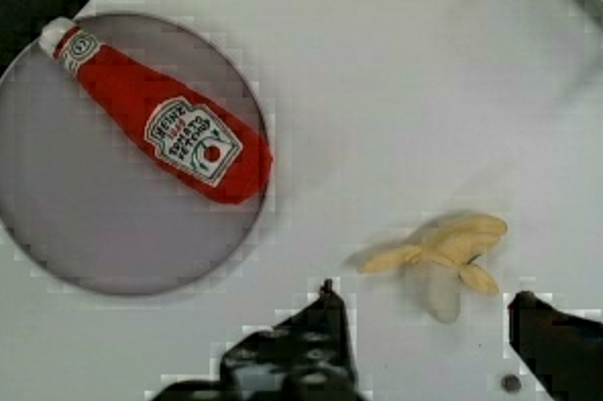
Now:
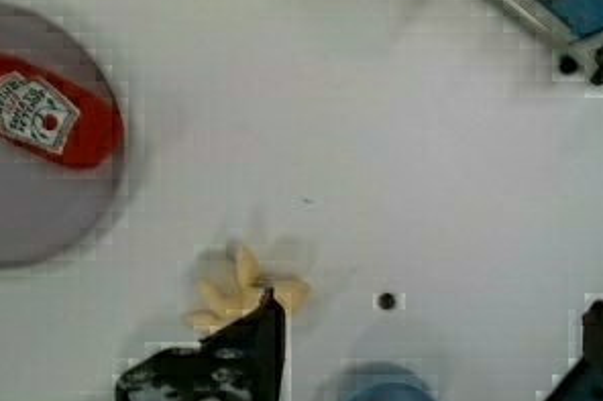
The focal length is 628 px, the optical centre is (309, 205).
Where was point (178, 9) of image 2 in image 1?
out of view
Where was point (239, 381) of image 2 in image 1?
on the gripper
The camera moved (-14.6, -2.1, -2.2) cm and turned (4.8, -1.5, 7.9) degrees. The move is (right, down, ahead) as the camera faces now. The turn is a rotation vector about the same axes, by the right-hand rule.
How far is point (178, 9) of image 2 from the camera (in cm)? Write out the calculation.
Match in image 1: out of view, so can't triangulate
Estimated depth ≈ 48.6 cm
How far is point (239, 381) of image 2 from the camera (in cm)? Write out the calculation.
Match in image 1: it moves with the camera, so can't triangulate
Estimated depth ≈ 11.2 cm
